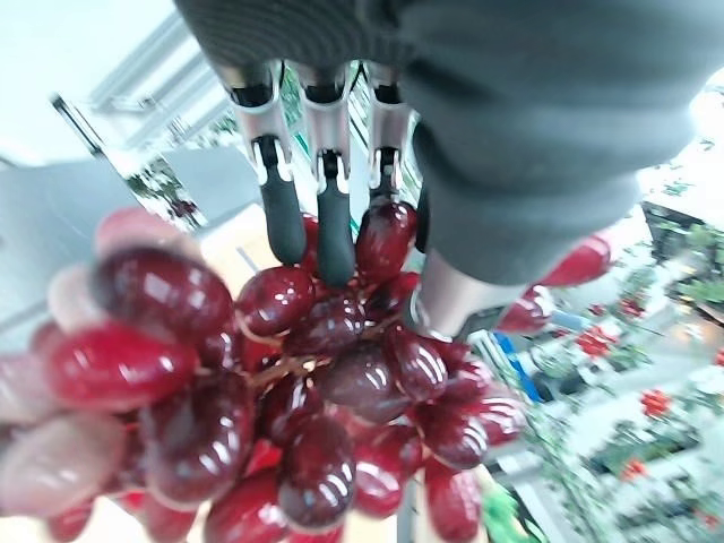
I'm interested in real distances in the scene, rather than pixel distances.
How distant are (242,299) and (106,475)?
0.057 m

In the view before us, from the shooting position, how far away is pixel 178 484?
85mm

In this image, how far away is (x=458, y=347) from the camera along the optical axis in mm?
126

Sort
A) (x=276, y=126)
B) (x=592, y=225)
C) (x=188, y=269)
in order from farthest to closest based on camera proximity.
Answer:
1. (x=276, y=126)
2. (x=188, y=269)
3. (x=592, y=225)

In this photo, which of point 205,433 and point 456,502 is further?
point 456,502

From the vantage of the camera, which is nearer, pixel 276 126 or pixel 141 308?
pixel 141 308

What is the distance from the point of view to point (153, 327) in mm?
89

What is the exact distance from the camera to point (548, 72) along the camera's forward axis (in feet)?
0.152

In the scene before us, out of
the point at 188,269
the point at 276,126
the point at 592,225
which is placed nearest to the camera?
the point at 592,225

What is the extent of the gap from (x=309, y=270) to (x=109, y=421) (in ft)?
0.259

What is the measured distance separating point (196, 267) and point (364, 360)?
57 millimetres

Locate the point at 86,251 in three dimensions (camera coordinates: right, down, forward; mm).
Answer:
(-410, -58, 515)

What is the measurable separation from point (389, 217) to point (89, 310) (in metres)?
0.095

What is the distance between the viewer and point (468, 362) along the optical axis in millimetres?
129

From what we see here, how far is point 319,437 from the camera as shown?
0.338ft

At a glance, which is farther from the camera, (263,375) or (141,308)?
(263,375)

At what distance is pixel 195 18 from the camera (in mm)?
72

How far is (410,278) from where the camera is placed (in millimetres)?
137

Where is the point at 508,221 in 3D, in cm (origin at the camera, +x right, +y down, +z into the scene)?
(2.6, -1.3, 6.7)

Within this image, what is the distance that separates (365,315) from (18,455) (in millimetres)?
99

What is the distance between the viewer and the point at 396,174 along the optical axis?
13.9 cm

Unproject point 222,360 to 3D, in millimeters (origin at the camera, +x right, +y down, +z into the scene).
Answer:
(-43, 20, 104)

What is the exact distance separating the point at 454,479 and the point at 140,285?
12.2 cm
